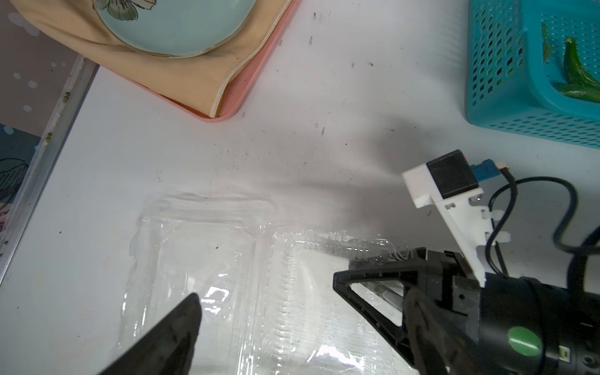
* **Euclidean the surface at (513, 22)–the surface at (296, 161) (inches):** 10.0
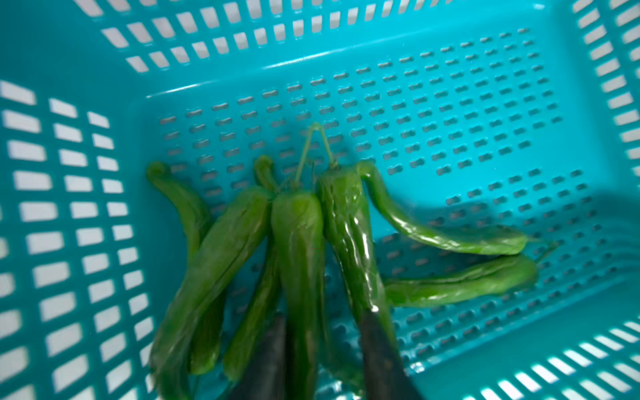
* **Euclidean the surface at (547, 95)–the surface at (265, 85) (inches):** 7.6
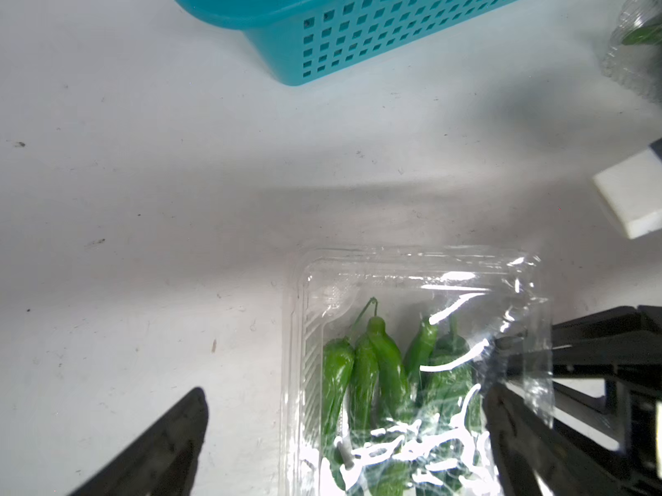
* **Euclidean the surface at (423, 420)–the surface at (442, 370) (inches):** 1.1
